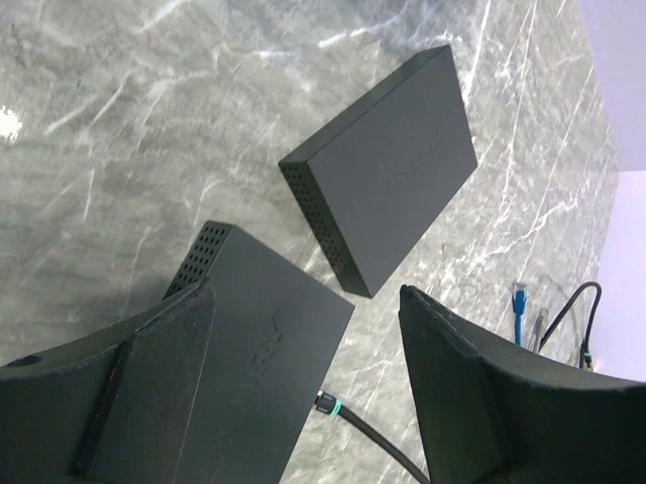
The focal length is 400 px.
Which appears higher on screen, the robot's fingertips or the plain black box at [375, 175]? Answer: In the image, the plain black box at [375, 175] appears higher than the robot's fingertips.
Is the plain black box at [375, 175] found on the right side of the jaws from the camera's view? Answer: yes
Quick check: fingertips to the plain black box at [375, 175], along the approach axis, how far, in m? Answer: 0.10 metres ahead.
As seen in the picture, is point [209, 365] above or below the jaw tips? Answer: In the picture, point [209, 365] is below the jaw tips.
